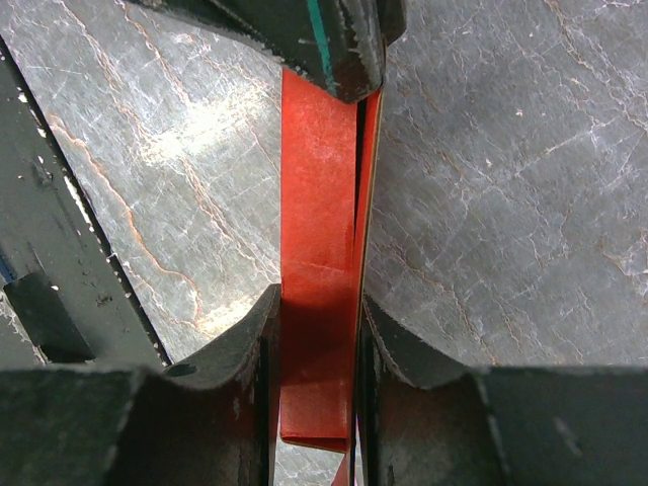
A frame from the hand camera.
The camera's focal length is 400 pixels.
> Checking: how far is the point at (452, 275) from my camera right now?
20.1 centimeters
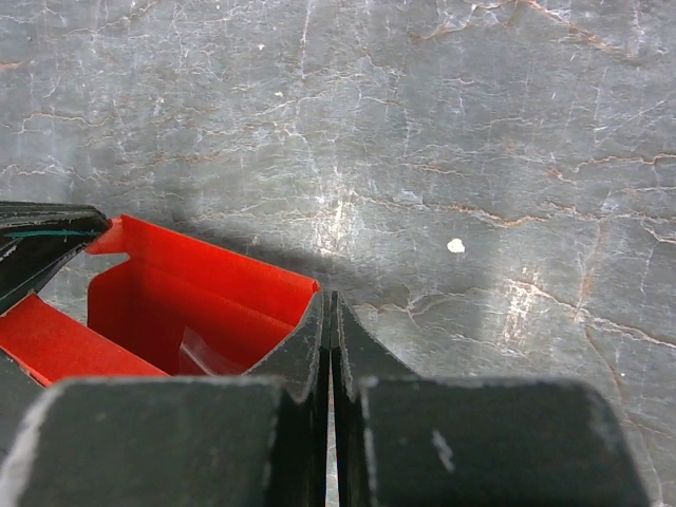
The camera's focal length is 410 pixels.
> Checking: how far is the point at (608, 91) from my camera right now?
16.0 centimeters
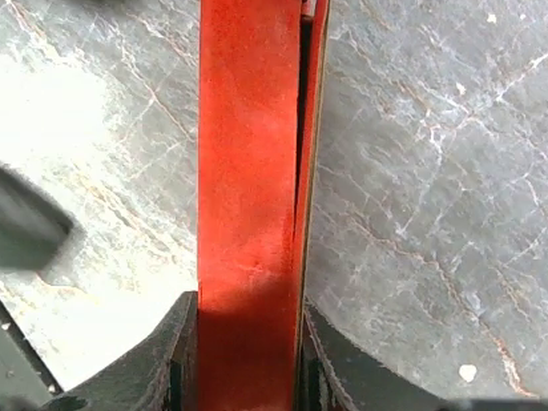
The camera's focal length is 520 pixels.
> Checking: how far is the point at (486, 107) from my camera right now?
19.8 centimeters
